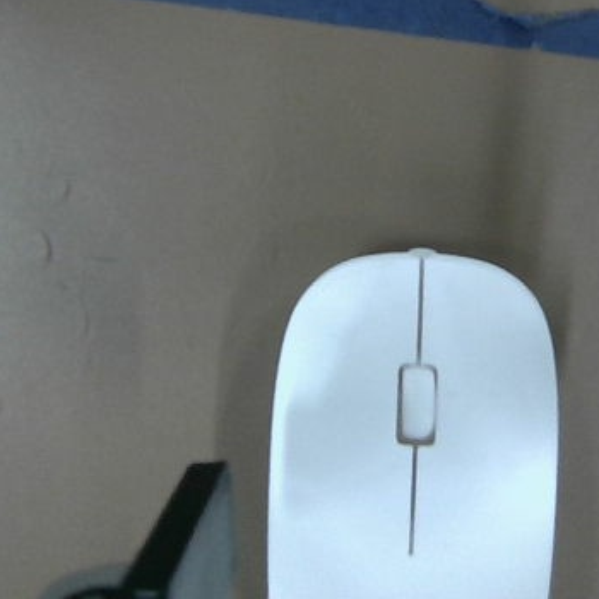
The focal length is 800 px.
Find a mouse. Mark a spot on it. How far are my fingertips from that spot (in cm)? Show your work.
Where the fingertips would meet: pixel (467, 474), depth ≈ 16.0 cm
Mouse: pixel (415, 435), depth ≈ 16.1 cm
Ahead = object depth − fingertip depth = 16.1 − 16.0 = 0.1 cm
Right of the fingertips ≈ -1.1 cm
Down from the fingertips ≈ -0.8 cm
Straight-line distance = √(ahead² + right² + down²) = √(0.1² + (-1.1)² + (-0.8)²) = 1.4 cm
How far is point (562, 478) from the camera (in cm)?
18.1
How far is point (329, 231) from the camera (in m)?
0.170
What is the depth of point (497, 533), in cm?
16.4
